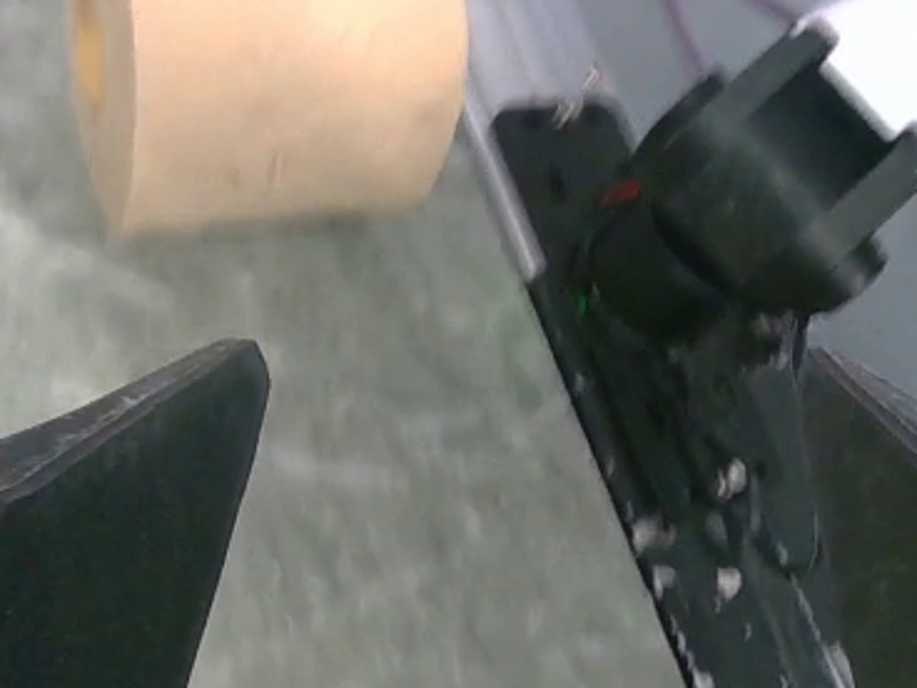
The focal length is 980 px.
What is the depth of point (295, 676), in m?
0.304
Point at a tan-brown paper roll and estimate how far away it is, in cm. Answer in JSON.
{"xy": [272, 31], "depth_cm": 29.1}
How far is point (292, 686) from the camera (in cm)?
30.2
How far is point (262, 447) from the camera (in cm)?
33.3
